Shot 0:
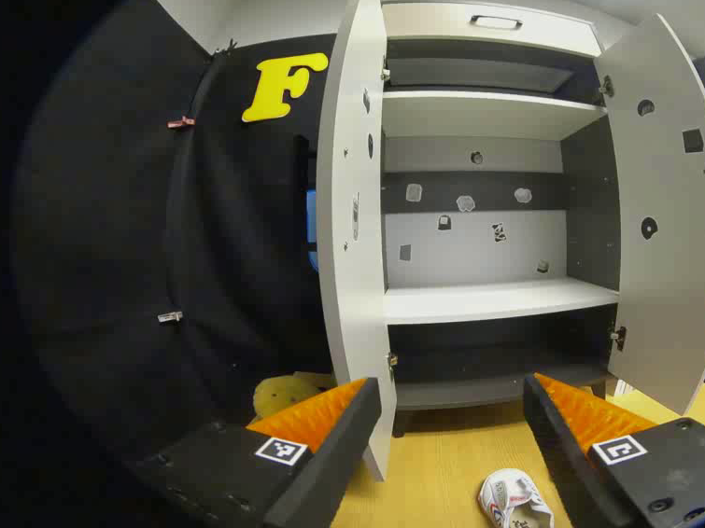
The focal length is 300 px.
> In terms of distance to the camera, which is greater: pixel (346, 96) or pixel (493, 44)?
pixel (493, 44)
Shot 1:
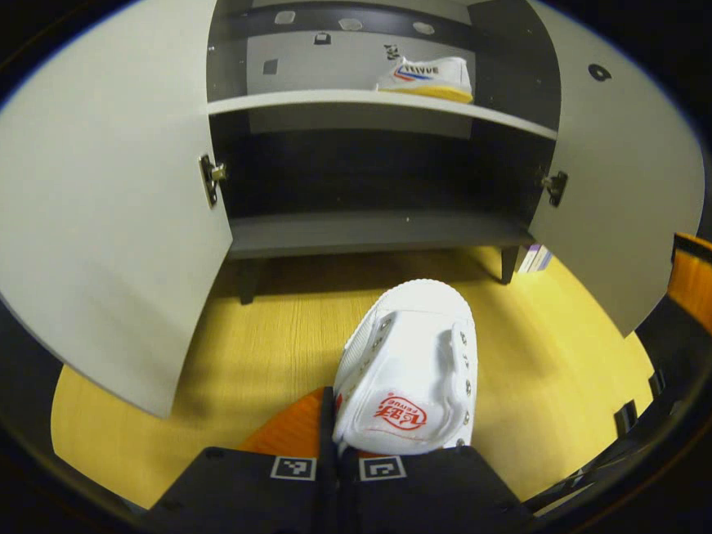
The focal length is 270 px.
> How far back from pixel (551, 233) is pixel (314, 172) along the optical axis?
about 20.7 centimeters
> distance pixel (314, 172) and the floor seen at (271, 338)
about 39.0 centimeters
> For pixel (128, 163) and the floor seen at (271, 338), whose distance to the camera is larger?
the floor seen at (271, 338)
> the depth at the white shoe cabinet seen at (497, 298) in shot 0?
about 53.3 centimeters
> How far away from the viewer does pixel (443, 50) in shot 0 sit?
about 45.8 centimeters
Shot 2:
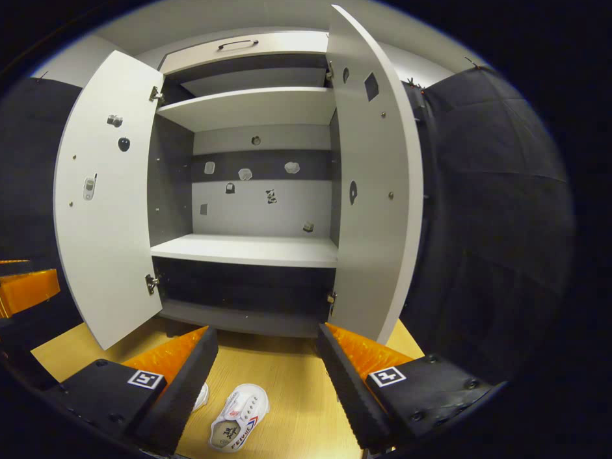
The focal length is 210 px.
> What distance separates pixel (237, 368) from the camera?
about 39.5 centimeters
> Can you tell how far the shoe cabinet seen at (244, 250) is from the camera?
about 46.7 centimeters
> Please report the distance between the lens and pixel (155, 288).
about 42.0 centimeters
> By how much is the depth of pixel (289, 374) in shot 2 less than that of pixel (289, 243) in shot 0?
44.9 centimeters
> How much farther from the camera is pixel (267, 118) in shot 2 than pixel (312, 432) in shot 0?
46.2 centimeters
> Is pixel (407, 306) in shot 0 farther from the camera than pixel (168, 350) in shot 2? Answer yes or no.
yes
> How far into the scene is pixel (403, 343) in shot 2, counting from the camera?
about 56.1 centimeters
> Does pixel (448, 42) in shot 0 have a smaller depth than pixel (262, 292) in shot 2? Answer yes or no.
yes
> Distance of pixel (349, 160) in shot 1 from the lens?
about 50.8 centimeters
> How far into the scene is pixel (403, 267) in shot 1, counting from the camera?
about 46.8 centimeters
